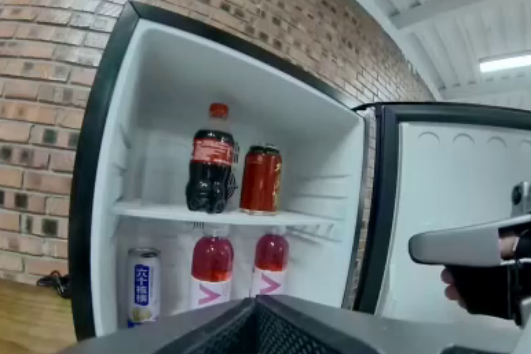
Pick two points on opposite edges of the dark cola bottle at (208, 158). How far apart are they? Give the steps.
Actual size ~ 6.0 cm
Edge pixels: (191, 158), (234, 158)
Size in pixels = 234 - 191 = 43 px
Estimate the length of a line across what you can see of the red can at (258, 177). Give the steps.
Actual size ~ 6.1 cm
Edge pixels: (242, 176), (279, 180)
Size in pixels = sqrt((279 - 242)**2 + (180 - 176)**2) = 37 px
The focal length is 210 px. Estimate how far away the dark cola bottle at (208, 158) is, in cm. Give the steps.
Distance = focal length * actual size / size in pixels = 210 * 6.0 / 43 = 29.3 cm
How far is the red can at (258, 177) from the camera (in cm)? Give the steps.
Distance = focal length * actual size / size in pixels = 210 * 6.1 / 37 = 34.6 cm
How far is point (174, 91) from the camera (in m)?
0.307
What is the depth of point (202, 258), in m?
0.295
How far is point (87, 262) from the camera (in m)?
0.155
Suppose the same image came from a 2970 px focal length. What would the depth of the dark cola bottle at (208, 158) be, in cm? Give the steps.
Distance = focal length * actual size / size in pixels = 2970 * 6.0 / 43 = 414.4 cm
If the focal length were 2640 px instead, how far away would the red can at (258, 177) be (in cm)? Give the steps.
Distance = focal length * actual size / size in pixels = 2640 * 6.1 / 37 = 435.2 cm
